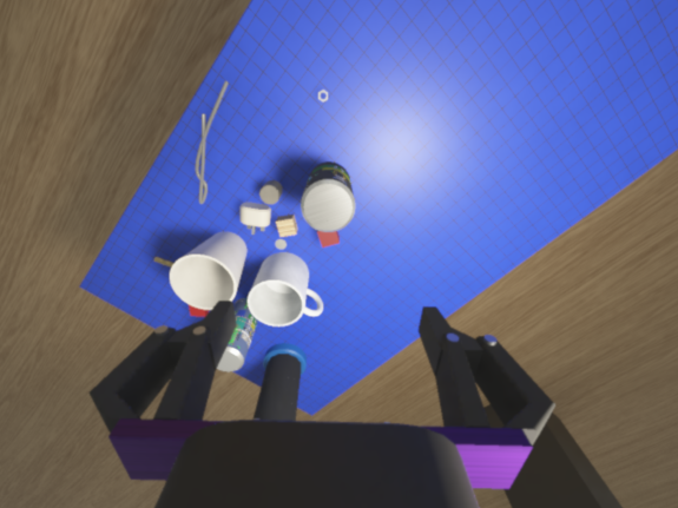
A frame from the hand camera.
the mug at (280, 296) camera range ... 54.4 centimetres.
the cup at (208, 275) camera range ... 48.5 centimetres.
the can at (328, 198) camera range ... 35.2 centimetres.
